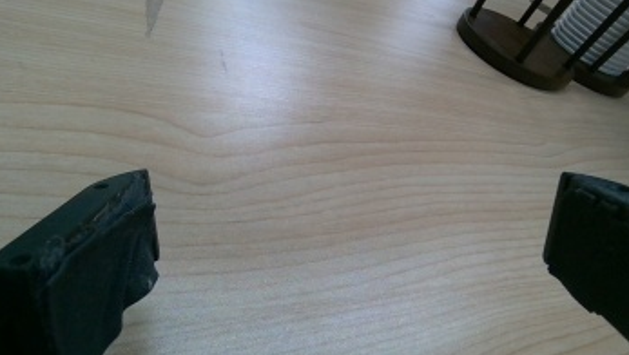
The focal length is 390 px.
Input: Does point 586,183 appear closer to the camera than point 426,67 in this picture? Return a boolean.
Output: true
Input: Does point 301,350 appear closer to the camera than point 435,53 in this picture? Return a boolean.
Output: true
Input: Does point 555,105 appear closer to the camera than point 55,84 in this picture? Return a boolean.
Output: false
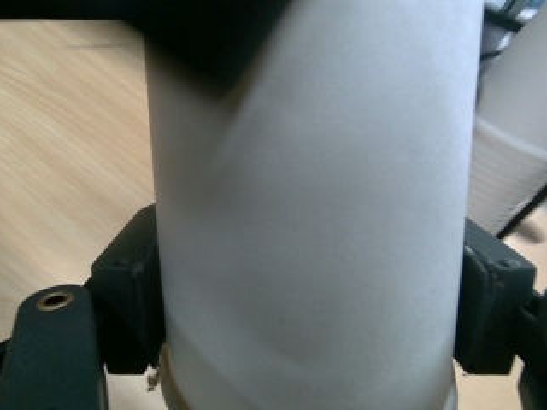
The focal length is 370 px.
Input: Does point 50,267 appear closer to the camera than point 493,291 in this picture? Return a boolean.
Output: false
